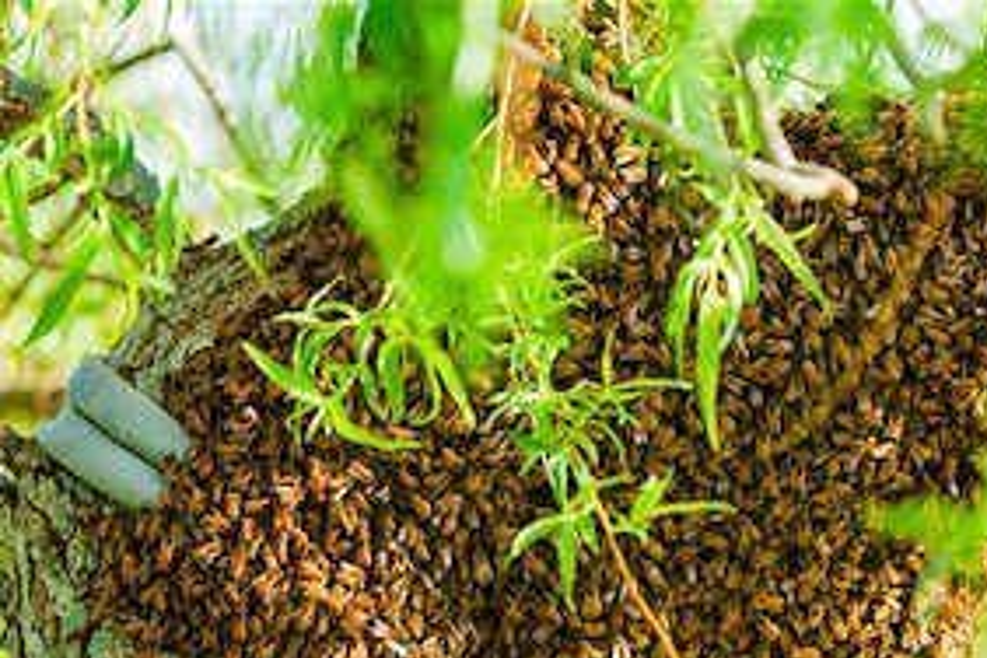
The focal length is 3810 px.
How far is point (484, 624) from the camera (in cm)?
193.3
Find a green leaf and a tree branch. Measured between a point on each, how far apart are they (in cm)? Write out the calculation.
Green leaf: at (712, 358), depth ≈ 158.4 cm
Tree branch: at (687, 141), depth ≈ 145.4 cm
Gap in the image plane ≈ 7.8 cm
Depth gap = 158.4 − 145.4 = 13.0 cm
Straight-line distance = √(gap in the image plane² + depth gap²) = √(7.8² + 13.0²) = 15.2 cm
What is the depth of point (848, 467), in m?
1.888
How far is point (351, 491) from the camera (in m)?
1.889
